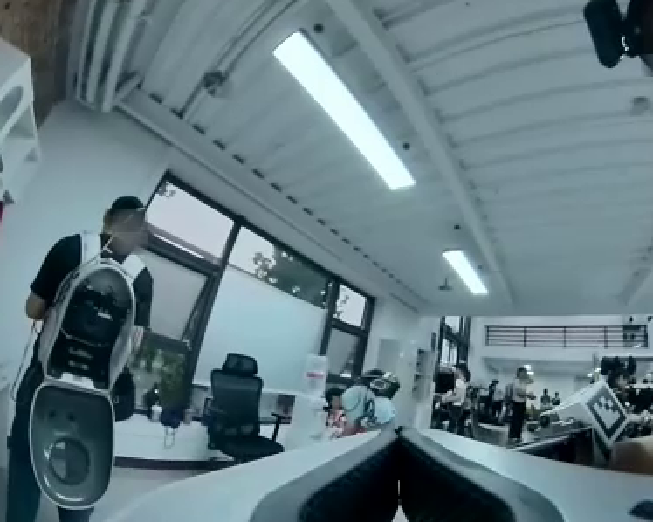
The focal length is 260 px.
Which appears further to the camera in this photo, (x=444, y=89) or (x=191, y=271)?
(x=191, y=271)

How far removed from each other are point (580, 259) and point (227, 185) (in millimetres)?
4233

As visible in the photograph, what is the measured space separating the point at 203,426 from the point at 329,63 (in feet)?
9.72

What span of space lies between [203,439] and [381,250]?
317.0 cm

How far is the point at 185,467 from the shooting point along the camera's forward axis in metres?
1.93

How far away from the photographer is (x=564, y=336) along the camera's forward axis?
338.9 centimetres

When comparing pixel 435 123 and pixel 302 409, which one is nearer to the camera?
pixel 435 123

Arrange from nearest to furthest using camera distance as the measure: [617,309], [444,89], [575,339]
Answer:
[444,89] < [617,309] < [575,339]

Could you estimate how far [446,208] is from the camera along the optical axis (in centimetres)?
253.4

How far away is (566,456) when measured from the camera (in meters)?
0.15

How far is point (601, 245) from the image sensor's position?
2.00m

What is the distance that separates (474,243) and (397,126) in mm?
1819

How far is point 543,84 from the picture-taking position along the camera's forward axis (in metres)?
1.15

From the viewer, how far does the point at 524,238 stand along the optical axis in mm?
2459

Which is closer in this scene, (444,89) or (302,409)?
(444,89)

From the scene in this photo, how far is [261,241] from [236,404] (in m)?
1.88

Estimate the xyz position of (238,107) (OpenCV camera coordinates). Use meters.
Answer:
(-0.772, -1.284, 2.134)

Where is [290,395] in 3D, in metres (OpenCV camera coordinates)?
(-0.532, 1.757, 3.279)

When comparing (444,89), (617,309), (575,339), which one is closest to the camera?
(444,89)

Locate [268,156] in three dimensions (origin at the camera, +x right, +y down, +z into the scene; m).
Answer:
(-0.595, -1.033, 2.624)

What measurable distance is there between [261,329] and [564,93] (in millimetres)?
3569

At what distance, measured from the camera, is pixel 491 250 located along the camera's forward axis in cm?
262.0

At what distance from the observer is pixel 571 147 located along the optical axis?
1376 millimetres
